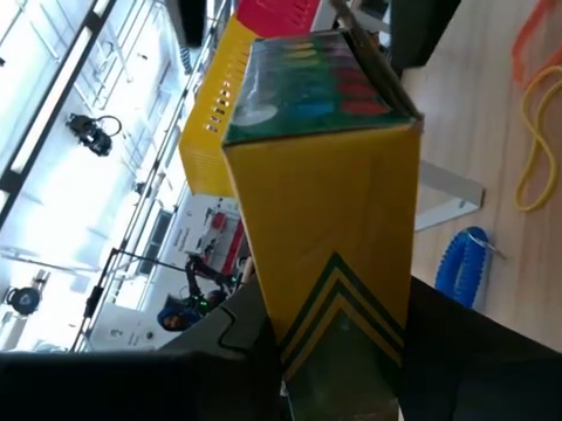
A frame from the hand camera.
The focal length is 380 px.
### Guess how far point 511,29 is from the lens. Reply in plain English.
Depth: 27cm.

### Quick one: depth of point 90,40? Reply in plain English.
322cm or so.

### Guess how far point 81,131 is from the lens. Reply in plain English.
Point 81,131 sits about 353cm away.

